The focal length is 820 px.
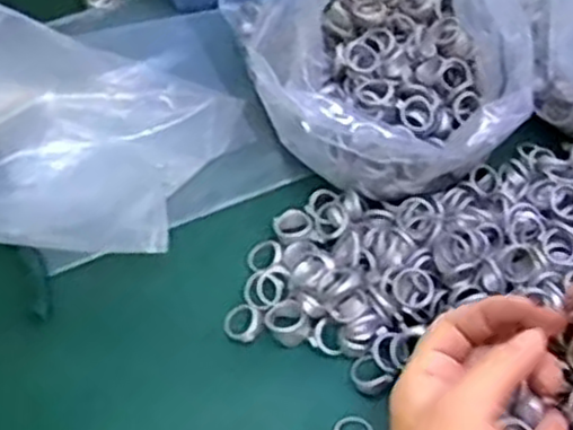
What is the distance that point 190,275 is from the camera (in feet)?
1.552

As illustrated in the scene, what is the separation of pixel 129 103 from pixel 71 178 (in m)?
0.058

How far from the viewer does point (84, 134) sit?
20.19 inches

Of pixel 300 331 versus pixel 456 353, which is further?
pixel 300 331

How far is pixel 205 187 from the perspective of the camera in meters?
0.500

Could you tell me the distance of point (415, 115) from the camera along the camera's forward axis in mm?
465

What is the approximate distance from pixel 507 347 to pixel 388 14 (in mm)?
234

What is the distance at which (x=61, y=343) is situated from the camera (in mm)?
451

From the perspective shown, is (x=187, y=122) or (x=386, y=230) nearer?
(x=386, y=230)

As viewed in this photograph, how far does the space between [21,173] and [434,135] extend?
23.5 cm

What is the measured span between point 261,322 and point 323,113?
115 millimetres

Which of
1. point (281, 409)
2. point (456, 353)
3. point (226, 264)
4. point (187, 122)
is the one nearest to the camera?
point (456, 353)

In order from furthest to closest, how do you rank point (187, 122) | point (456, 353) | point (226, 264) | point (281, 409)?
point (187, 122), point (226, 264), point (281, 409), point (456, 353)

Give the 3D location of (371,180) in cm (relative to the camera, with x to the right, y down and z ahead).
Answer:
(4.8, -2.0, 46.6)

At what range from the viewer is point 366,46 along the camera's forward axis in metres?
0.476

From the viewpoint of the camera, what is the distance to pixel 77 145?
1.672 feet

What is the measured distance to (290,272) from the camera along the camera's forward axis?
451mm

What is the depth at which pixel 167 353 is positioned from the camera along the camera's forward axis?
0.445m

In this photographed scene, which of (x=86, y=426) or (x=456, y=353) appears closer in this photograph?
(x=456, y=353)

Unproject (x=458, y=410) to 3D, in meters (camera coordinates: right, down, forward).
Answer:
(0.067, 0.077, 0.317)

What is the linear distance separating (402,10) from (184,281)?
202 mm

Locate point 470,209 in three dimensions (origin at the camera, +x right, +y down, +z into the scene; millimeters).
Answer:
(102, -3, 448)

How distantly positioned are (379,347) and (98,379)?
0.142 metres
